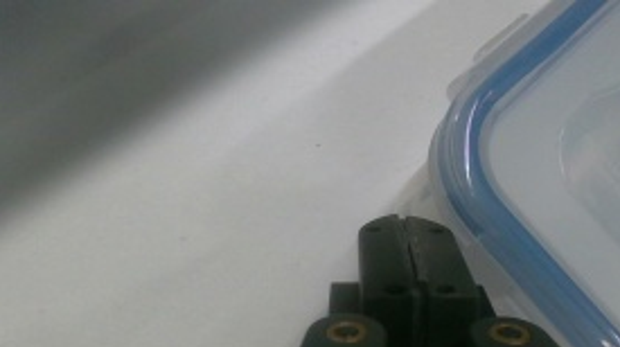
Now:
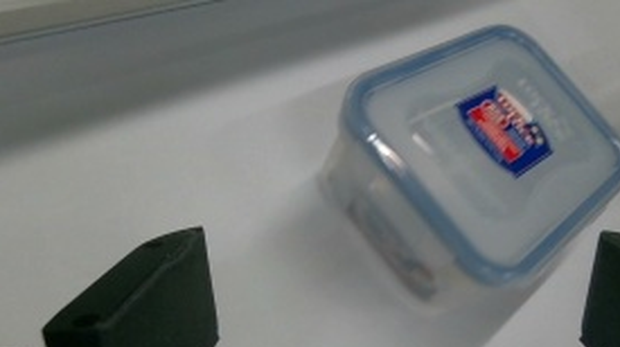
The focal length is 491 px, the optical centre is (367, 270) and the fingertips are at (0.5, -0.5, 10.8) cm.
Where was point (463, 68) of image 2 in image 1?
out of view
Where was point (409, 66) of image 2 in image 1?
[552, 35]
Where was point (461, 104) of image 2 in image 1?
out of view
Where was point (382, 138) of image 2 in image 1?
[522, 222]
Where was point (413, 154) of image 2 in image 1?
[584, 248]
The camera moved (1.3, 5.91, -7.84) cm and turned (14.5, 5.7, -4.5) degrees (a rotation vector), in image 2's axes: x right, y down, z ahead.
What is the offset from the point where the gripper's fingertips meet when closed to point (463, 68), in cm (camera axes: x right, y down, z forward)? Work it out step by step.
Match in image 1: out of view, so can't triangulate
Estimated depth: about 19.5 cm
Right of the camera = (x - centre x) * depth / focal length = (463 - 367) * 19.5 / 491 = 3.8 cm
Down from the camera = (y - centre y) * depth / focal length = (68 - 270) * 19.5 / 491 = -8.0 cm
From the fingertips = (right, down, depth) - fingertips = (3.8, -8.0, 19.5) - (0.5, -0.5, 10.8) = (3.3, -7.5, 8.7) cm
Is that point where the fingertips would close? no
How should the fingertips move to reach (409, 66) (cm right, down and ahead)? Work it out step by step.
Match in image 1: (552, 35)
Lens distortion: small
Without the rotation = (552, 35) rotated by (-14.5, -5.7, 4.5) degrees = (497, 190)
Parallax in y = 190 - 66 = 124 px
Pixels from centre = 190 - 270 = -80 px
Depth = (focal length * move down - pixels from centre * move ahead) / parallax = (491 * 5.91 - (-80) * (-7.84)) / 124 = (2901.81 - 627.2) / 124 = 2274.61 / 124 = 18.3 cm
Right of the camera = (x - centre x) * depth / focal length = (409 - 367) * 18.3 / 491 = 1.6 cm
Down from the camera = (y - centre y) * depth / focal length = (66 - 270) * 18.3 / 491 = -7.6 cm
From the fingertips = (right, down, depth) - fingertips = (1.6, -7.6, 18.3) - (0.5, -0.5, 10.8) = (1.1, -7.1, 7.5) cm
Is that point where the fingertips would close? no
